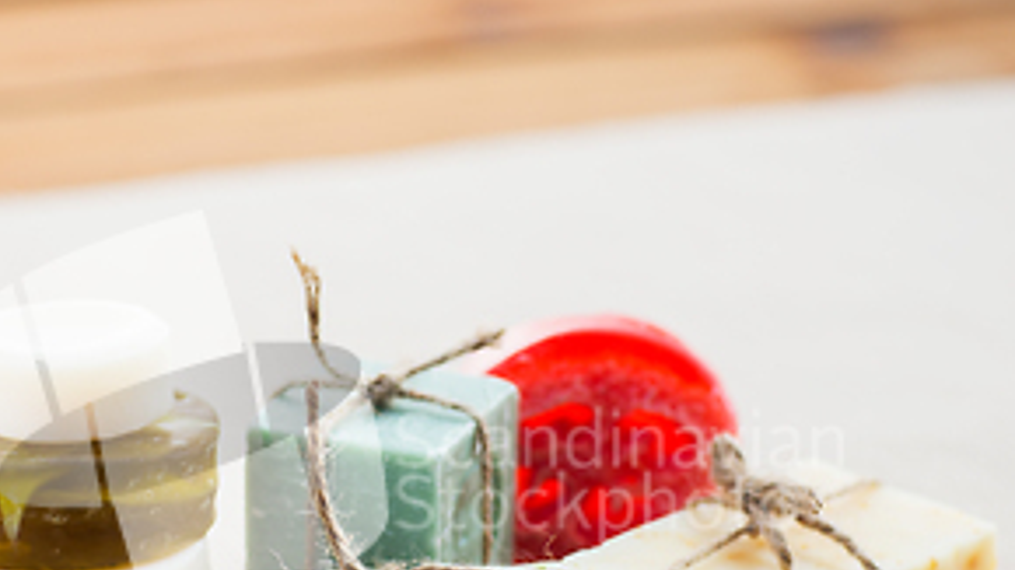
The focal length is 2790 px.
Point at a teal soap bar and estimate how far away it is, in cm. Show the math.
Location: (386, 477)
Endpoints: (250, 508), (516, 449)
Size in the image = sqrt((516 - 250)^2 + (508 - 449)^2) = 272 px
Physical size: about 5.5 cm
Depth = focal length * physical size / size in the image = 2790 * 5.5 / 272 = 56.4 cm
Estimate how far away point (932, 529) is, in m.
0.58
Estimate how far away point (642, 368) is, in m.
0.60
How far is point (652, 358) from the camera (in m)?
0.60
